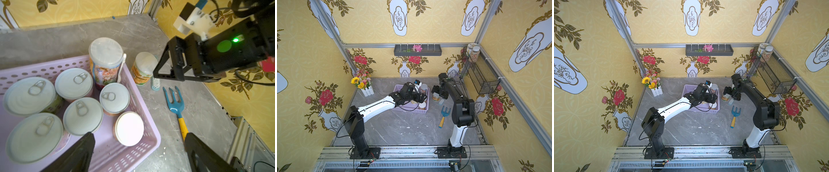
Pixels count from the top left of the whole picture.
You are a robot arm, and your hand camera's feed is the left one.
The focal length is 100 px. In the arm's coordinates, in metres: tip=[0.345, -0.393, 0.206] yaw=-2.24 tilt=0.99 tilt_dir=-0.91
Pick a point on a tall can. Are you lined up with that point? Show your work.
Tall can: at (105, 62)
Spot straight below the gripper: (117, 137)
Gap right in the picture ≈ -0.046 m
Gap up in the picture ≈ 0.116 m
Picture right, in the arm's axes = (cos(yaw), sin(yaw)) = (cos(-2.24), sin(-2.24)) = (-0.620, -0.784)
Picture up, in the arm's axes = (-sin(yaw), cos(yaw)) = (0.784, -0.620)
Move = gap right × picture right + gap up × picture up = -0.046 × (-0.620, -0.784) + 0.116 × (0.784, -0.620) = (0.119, -0.036) m
Goal = tip + move = (0.345, -0.393) + (0.119, -0.036) = (0.464, -0.429) m
Length of the move = √(0.119² + (-0.036)²) = 0.124 m
Lined up (within 0.02 m)? 0.124 ≥ 0.02, so no
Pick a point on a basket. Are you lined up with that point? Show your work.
Basket: at (134, 152)
Spot straight below the gripper: (117, 137)
Gap right in the picture ≈ 0.046 m
Gap up in the picture ≈ -0.029 m
Picture right, in the arm's axes = (cos(yaw), sin(yaw)) = (cos(-2.24), sin(-2.24)) = (-0.620, -0.784)
Picture up, in the arm's axes = (-sin(yaw), cos(yaw)) = (0.784, -0.620)
Move = gap right × picture right + gap up × picture up = 0.046 × (-0.620, -0.784) + (-0.029) × (0.784, -0.620) = (-0.051, -0.018) m
Goal = tip + move = (0.345, -0.393) + (-0.051, -0.018) = (0.294, -0.411) m
Length of the move = √((-0.051)² + (-0.018)²) = 0.054 m
Lined up (within 0.02 m)? 0.054 ≥ 0.02, so no
